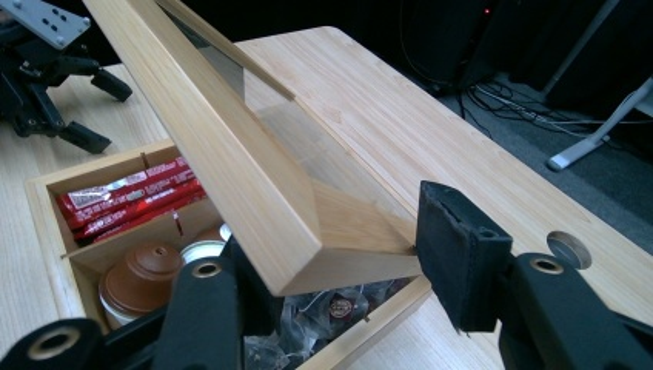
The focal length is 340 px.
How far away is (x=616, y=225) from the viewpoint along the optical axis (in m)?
1.35

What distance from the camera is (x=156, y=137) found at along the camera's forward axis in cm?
39.2

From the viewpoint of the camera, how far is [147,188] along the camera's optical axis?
0.897 feet

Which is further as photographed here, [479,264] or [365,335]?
[365,335]

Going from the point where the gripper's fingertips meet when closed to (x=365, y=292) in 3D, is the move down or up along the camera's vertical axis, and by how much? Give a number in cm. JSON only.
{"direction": "down", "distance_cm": 7.1}

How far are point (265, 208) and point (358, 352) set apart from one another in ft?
0.69

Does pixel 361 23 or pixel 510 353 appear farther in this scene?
pixel 361 23

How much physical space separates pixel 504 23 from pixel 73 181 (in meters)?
1.79

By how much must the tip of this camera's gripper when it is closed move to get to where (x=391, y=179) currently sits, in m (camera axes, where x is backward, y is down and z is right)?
(-0.293, -0.013, 0.071)

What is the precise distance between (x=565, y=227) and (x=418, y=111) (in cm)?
24.6

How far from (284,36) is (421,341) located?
53.8 centimetres

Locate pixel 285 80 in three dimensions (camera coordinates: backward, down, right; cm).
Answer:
(-50.9, -15.8, -6.1)

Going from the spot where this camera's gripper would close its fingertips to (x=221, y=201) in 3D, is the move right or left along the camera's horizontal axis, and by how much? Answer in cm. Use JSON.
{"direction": "left", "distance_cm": 3.0}

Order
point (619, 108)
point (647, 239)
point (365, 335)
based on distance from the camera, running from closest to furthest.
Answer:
point (365, 335), point (647, 239), point (619, 108)

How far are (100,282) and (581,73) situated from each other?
2.24 m

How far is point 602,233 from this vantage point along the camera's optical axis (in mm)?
403

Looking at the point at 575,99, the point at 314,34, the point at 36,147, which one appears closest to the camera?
the point at 36,147

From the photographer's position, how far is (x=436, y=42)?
1551 millimetres

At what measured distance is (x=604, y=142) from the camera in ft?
5.67

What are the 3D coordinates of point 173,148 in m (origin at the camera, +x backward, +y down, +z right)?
(-0.288, -0.031, -0.132)

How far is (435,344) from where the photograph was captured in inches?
11.18

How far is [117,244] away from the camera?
0.23m

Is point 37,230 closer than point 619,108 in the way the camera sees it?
Yes

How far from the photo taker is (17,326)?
247 mm

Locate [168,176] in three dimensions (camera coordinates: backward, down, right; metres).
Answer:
(-0.282, -0.007, -0.133)

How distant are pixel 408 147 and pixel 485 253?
15.52 inches

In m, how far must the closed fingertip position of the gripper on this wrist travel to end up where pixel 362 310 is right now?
0.15
